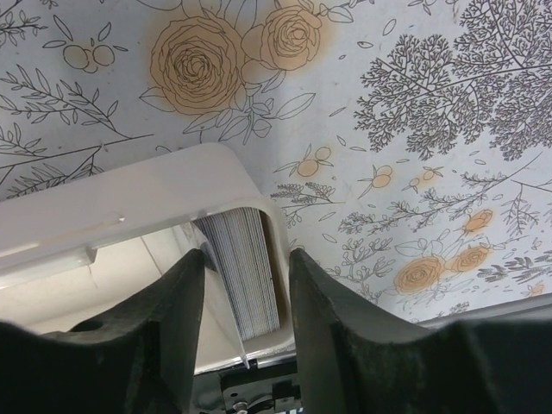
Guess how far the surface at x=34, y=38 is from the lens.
134 millimetres.

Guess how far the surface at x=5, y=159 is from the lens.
157 millimetres.

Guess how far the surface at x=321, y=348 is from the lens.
80 millimetres.

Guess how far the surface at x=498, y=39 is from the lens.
186 millimetres.

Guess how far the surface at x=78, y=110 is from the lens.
154 millimetres.

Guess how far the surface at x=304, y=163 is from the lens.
200 millimetres.

